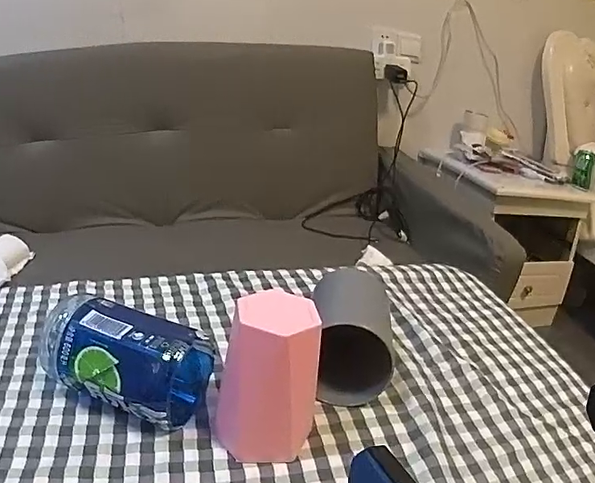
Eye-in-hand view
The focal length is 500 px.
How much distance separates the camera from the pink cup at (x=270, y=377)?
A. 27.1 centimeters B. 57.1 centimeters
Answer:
A
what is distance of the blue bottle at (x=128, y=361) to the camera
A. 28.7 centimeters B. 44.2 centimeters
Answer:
A
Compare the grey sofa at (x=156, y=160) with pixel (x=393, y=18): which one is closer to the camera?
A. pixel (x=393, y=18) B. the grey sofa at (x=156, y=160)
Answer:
B
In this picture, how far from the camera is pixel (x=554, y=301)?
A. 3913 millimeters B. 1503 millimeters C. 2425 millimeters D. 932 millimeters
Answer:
B
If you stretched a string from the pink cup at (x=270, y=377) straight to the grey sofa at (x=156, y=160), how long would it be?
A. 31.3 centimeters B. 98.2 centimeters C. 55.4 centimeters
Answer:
B
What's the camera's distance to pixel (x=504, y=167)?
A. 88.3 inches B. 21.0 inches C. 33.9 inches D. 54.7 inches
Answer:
D
